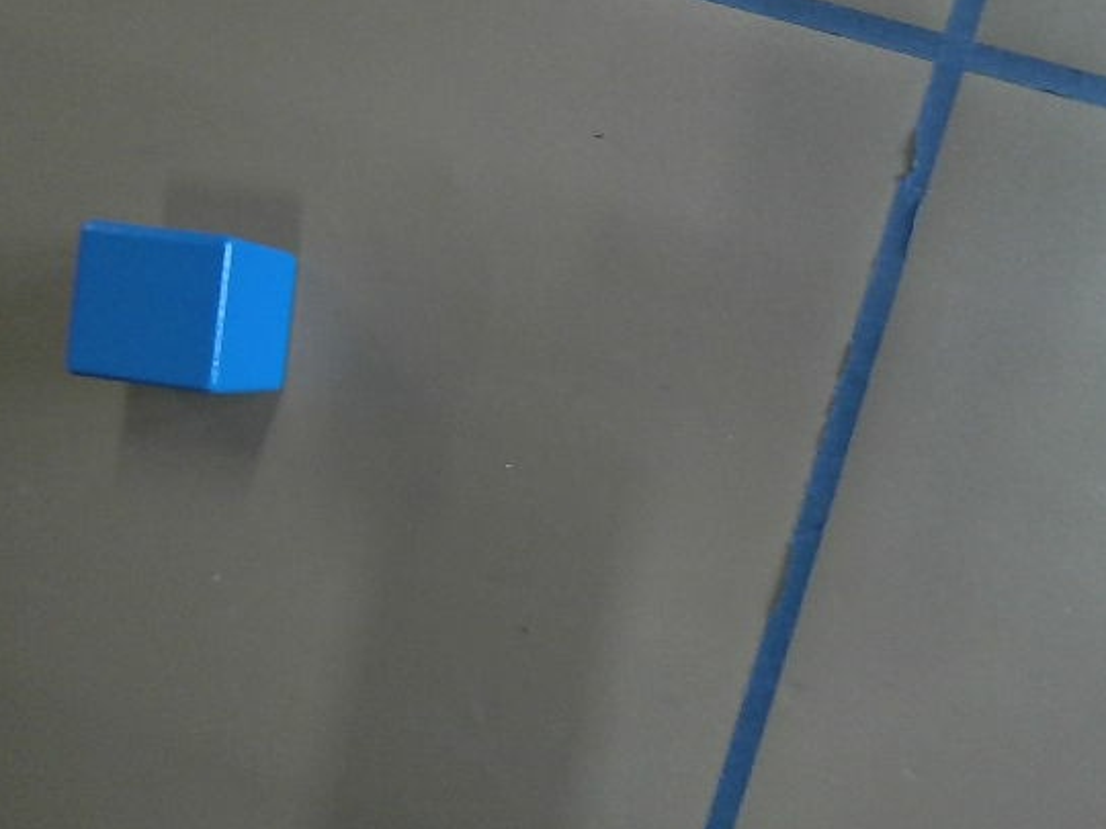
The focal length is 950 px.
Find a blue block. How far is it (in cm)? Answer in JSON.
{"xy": [175, 308], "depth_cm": 29.6}
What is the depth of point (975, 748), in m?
0.330
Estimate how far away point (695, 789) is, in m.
0.338
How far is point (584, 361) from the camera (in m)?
0.337
